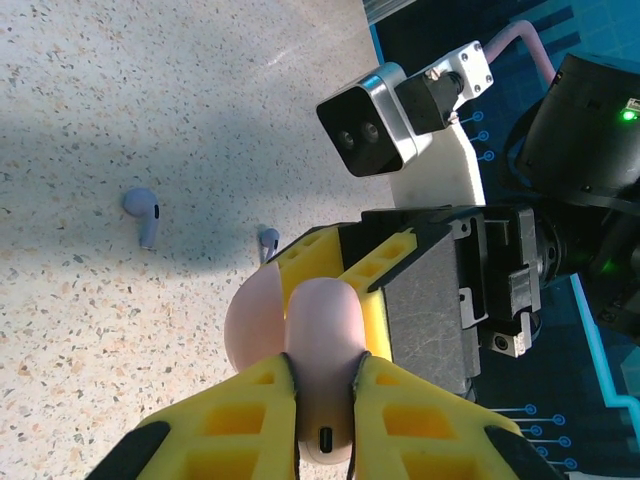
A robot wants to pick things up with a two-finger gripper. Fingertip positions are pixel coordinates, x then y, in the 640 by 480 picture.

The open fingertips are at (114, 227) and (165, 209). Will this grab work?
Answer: Yes

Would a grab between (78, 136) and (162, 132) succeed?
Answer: No

